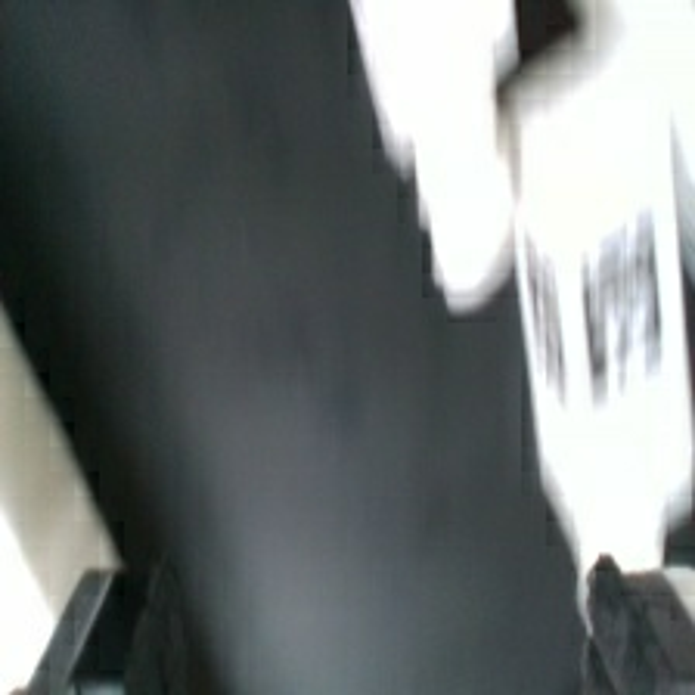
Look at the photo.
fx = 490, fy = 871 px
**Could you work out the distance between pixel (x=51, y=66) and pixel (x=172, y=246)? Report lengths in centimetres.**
My estimate is 4.1 centimetres.

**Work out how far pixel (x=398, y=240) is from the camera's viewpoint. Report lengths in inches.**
It's about 5.8 inches away.

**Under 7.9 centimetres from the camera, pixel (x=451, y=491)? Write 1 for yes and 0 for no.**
0

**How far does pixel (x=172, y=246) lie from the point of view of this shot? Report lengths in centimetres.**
Roughly 14.3 centimetres.

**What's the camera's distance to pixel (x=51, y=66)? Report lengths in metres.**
It's roughly 0.134 metres from the lens.

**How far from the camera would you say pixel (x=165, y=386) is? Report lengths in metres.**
0.149 metres from the camera.

